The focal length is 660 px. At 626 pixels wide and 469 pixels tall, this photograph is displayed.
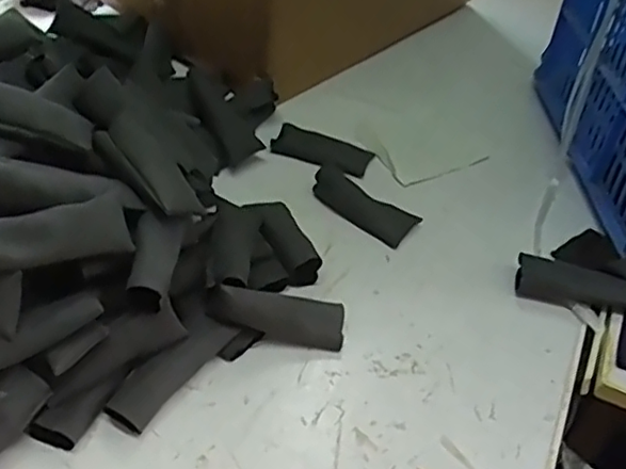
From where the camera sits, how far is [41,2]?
0.918m

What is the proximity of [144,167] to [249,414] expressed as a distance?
191 millimetres

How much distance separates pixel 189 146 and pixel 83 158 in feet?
0.300

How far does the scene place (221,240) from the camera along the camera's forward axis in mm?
530

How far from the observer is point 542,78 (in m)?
0.771

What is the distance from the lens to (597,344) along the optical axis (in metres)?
0.527

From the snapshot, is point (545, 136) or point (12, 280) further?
point (545, 136)

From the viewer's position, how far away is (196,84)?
65.5 centimetres

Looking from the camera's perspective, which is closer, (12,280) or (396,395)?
(12,280)

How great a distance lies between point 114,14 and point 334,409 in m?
0.672

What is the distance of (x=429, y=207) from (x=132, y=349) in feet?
1.034

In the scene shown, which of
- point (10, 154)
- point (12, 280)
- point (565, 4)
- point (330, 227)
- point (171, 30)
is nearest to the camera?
point (12, 280)

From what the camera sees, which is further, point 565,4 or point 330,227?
point 565,4

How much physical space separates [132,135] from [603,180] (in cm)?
44.1

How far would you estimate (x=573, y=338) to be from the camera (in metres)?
0.545

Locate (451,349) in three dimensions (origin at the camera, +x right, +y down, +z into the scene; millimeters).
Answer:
(109, 91, 525)

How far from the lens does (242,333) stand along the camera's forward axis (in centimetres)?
49.8

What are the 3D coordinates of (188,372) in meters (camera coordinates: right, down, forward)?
(-0.092, 0.102, 0.483)

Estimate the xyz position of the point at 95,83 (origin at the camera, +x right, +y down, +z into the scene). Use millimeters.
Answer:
(-171, -118, 510)

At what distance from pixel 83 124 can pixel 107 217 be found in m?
0.095

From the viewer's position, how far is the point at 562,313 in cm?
55.8

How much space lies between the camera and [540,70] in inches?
30.90

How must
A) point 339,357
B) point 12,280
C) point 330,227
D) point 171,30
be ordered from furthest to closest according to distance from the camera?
1. point 171,30
2. point 330,227
3. point 339,357
4. point 12,280
